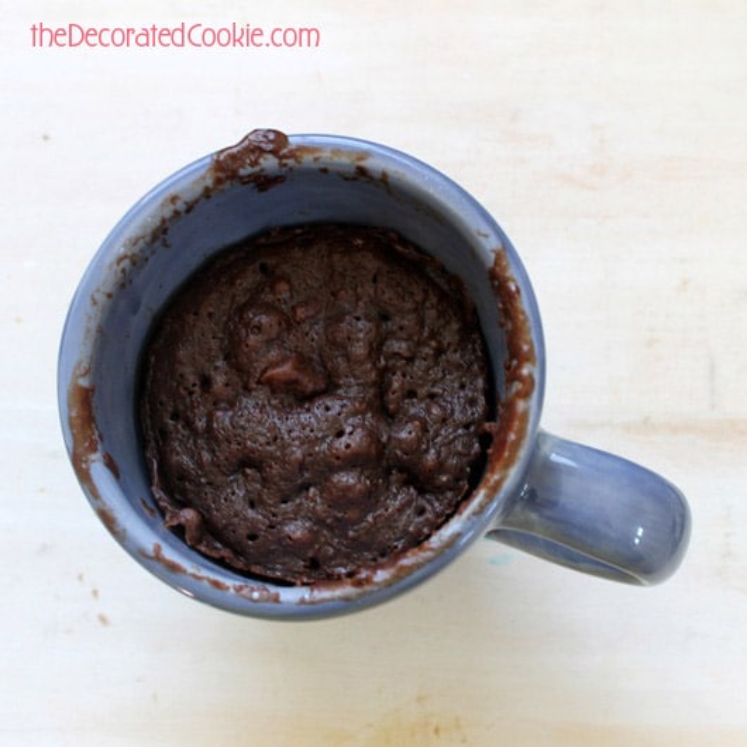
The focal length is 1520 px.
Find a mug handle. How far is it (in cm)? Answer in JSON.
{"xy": [596, 515], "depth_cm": 28.1}
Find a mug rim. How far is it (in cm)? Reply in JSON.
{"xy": [223, 578], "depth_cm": 27.8}
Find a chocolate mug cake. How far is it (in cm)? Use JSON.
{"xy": [315, 402], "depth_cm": 30.4}
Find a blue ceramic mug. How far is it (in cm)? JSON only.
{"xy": [439, 223], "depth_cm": 29.3}
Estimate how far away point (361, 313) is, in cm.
30.7
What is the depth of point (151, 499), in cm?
29.7
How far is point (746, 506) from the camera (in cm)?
34.4
